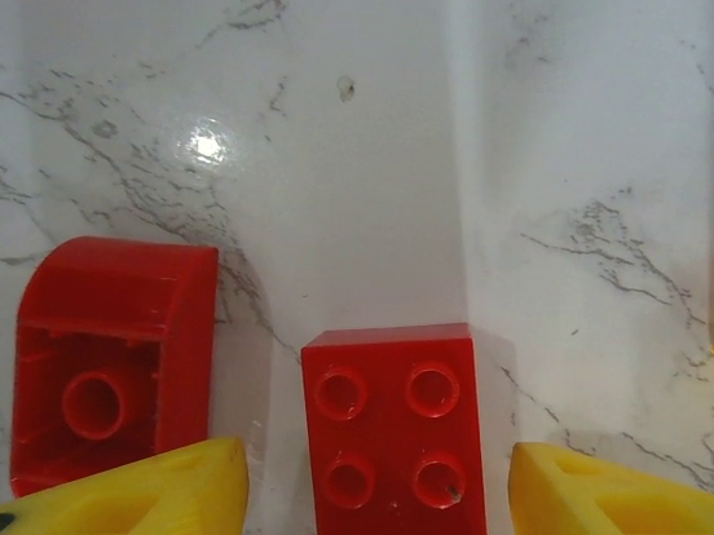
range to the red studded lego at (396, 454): 9 cm
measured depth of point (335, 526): 9 cm
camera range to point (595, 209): 10 cm
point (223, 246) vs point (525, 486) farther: point (223, 246)
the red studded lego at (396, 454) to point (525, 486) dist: 2 cm
